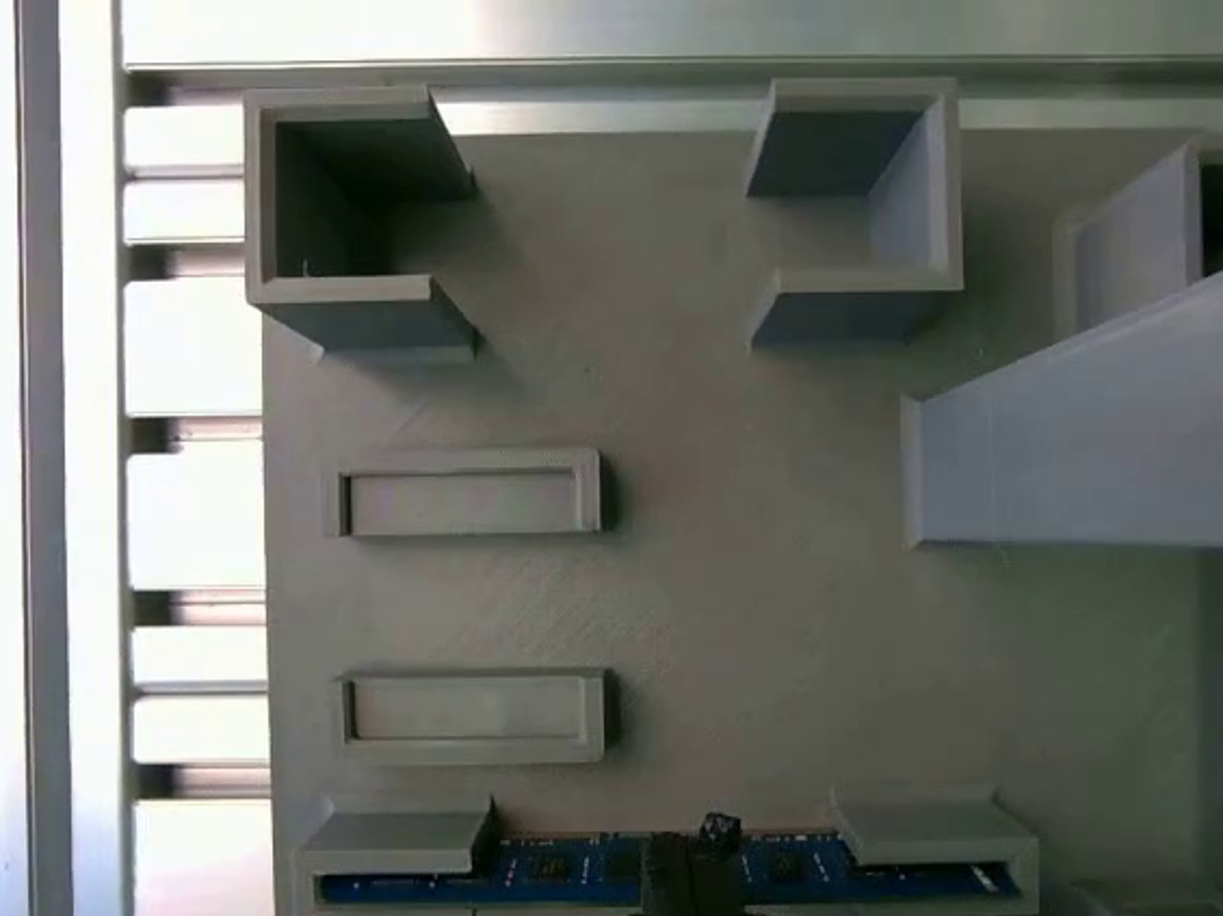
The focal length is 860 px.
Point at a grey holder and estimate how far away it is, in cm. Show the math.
Position in the image: (869, 146)
Endpoints: (850, 81), (858, 341)
Apparent size = sqrt((858 - 850)**2 + (341 - 81)**2) = 260 px
Real size ~ 4.9 cm
Distance = focal length * real size / apparent size = 860 * 4.9 / 260 = 16.2 cm
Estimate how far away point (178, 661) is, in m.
0.193
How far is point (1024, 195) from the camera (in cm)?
18.6
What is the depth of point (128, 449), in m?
0.195
